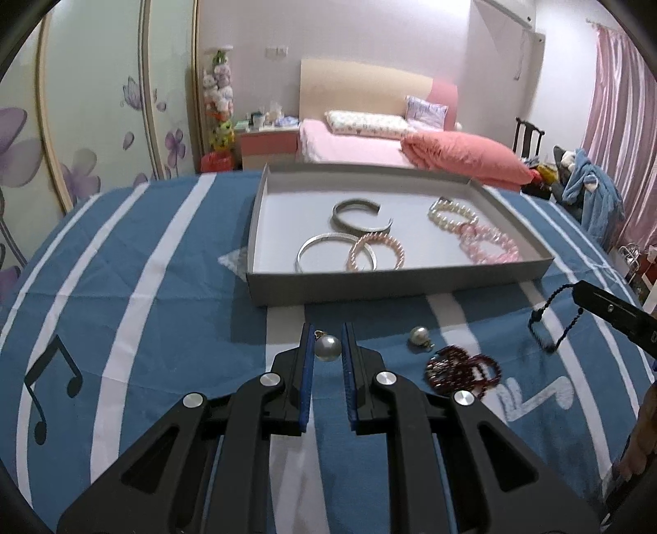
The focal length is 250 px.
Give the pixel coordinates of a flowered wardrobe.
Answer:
[82, 123]

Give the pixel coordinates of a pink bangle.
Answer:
(378,250)

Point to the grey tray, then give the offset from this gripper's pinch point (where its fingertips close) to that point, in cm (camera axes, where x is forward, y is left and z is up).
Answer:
[393,283], offset (4.9, -4.8, 2.3)

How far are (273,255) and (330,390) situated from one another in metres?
0.128

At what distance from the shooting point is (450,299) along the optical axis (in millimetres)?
197

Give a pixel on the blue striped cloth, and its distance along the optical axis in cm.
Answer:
(164, 287), 18.3 cm

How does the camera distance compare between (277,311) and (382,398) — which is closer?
(382,398)

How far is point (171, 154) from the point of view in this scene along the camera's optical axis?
1.311 m

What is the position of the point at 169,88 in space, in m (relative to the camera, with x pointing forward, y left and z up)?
(1.078, 1.014, 1.142)

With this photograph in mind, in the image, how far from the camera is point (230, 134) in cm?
167.1

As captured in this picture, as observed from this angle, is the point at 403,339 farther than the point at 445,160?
No

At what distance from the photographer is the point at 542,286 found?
21.8 cm

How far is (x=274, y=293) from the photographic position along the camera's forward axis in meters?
0.171

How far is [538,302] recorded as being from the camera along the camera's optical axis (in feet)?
0.652

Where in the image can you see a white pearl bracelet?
(451, 216)

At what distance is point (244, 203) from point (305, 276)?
6.87 inches

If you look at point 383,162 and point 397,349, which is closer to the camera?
point 397,349

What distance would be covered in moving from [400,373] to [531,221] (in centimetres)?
40.2

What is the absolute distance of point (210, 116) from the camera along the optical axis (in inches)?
62.22

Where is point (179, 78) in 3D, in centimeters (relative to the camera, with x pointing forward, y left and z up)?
(116.4, 103.8, 131.1)

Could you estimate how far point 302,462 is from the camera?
105mm

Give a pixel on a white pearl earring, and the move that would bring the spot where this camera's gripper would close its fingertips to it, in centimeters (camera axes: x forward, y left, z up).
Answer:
(327,348), offset (-1.5, 0.0, -0.4)

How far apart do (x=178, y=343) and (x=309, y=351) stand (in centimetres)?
11.5
